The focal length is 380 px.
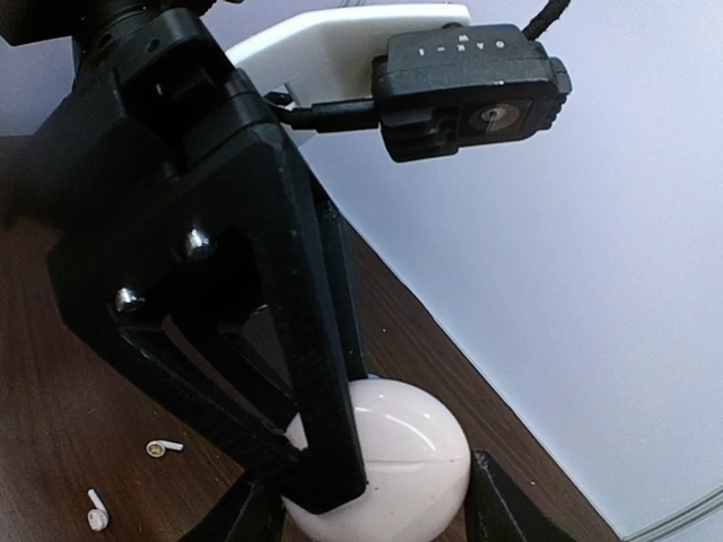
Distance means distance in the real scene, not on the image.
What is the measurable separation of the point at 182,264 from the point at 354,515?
0.226ft

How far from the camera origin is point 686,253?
43.5 centimetres

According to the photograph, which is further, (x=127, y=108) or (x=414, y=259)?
(x=414, y=259)

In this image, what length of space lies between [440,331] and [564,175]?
0.334m

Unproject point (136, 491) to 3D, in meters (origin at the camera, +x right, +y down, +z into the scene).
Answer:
(-0.185, 0.179, 0.232)

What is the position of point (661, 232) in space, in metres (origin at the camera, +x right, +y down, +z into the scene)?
(0.442, -0.055, 0.456)

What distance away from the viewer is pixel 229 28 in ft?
1.883

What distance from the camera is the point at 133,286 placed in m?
0.070

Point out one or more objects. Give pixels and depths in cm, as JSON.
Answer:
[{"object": "white oval charging case", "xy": [407, 463], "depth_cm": 7.9}]

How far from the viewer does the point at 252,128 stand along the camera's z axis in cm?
6.6

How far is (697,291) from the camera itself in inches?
16.92

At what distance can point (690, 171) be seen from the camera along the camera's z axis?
41.3 cm

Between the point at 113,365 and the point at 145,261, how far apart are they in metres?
0.025

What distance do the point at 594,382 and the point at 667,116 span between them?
0.440 meters

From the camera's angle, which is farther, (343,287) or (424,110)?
(343,287)

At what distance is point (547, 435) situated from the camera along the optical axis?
23.46 inches

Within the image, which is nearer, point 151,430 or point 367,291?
point 151,430

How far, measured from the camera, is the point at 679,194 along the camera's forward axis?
16.94 inches
